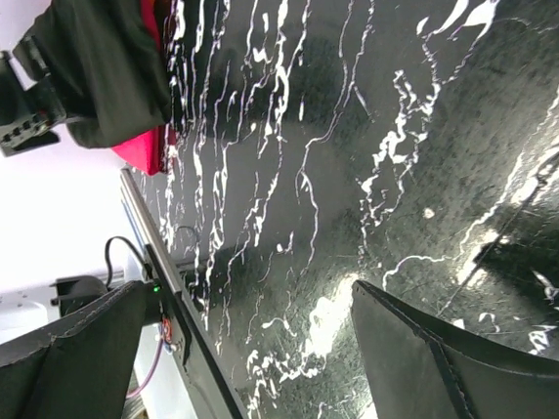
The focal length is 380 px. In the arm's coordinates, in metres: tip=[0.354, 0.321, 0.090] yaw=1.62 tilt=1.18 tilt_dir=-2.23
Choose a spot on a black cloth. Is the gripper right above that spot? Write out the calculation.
Black cloth: at (100, 52)
Going straight down, the gripper lands at: (389, 258)
Error right in the picture ≈ -0.342 m
Error up in the picture ≈ 0.158 m
Picture right, in the arm's axes = (cos(yaw), sin(yaw)) = (cos(1.62), sin(1.62)) = (-0.049, 0.999)
Picture up, in the arm's axes = (-sin(yaw), cos(yaw)) = (-0.999, -0.049)
Move = error right × picture right + error up × picture up = -0.342 × (-0.049, 0.999) + 0.158 × (-0.999, -0.049) = (-0.141, -0.349) m
Goal = tip + move = (0.354, 0.321) + (-0.141, -0.349) = (0.213, -0.028) m
Distance to move = √((-0.141)² + (-0.349)²) = 0.376 m
Lined up (within 0.02 m)? 0.376 ≥ 0.02, so no
